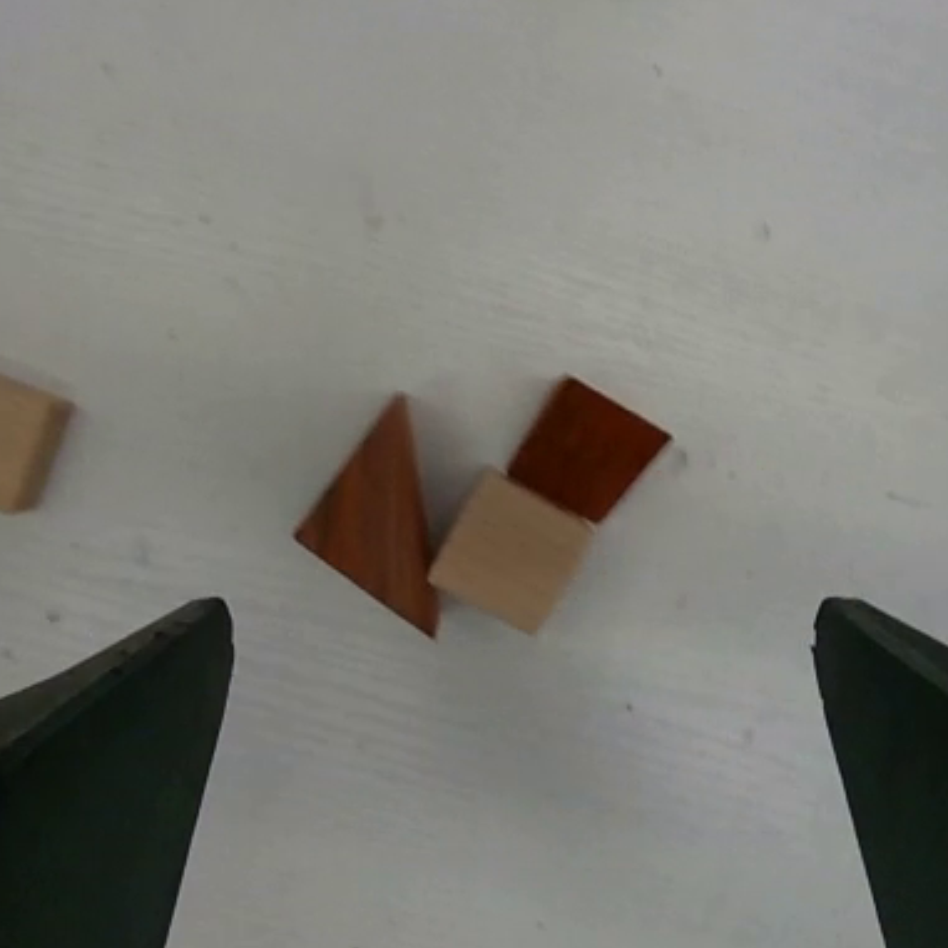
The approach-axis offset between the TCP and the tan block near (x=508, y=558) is five centimetres.
